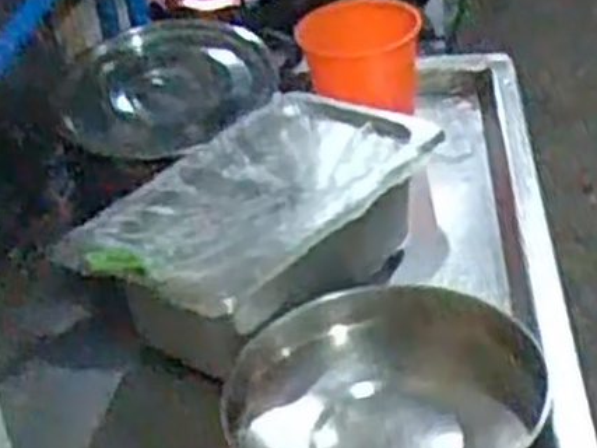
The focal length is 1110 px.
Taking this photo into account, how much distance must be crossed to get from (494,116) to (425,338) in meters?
0.353

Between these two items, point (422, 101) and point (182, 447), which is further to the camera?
point (422, 101)

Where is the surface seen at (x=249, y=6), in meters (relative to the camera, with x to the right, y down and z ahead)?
(-0.064, -0.283, 1.445)

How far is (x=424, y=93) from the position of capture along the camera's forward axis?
1.079 m

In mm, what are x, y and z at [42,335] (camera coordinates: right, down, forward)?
(-188, 81, 826)

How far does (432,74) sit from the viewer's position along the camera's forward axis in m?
1.093

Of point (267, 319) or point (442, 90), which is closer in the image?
point (267, 319)

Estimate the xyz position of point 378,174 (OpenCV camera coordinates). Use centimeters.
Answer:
(5.7, -3.6, 80.1)

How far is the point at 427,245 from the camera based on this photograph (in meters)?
0.879

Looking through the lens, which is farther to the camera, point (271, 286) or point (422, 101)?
point (422, 101)

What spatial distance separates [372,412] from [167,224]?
0.648ft

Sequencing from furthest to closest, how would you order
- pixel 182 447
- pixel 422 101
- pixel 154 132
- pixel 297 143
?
1. pixel 422 101
2. pixel 154 132
3. pixel 297 143
4. pixel 182 447

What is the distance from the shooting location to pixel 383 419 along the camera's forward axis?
740 mm

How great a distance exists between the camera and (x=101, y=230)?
0.784 metres

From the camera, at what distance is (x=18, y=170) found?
0.857 m

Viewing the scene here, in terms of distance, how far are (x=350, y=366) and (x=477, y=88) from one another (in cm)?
42.1

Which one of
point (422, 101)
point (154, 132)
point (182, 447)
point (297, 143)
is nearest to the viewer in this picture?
point (182, 447)

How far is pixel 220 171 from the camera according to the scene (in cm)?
83.7

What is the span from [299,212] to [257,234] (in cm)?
3.9

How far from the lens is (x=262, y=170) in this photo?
84.0cm

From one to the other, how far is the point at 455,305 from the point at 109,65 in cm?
39.9

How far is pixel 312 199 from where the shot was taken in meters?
0.777

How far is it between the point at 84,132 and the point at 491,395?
405 mm
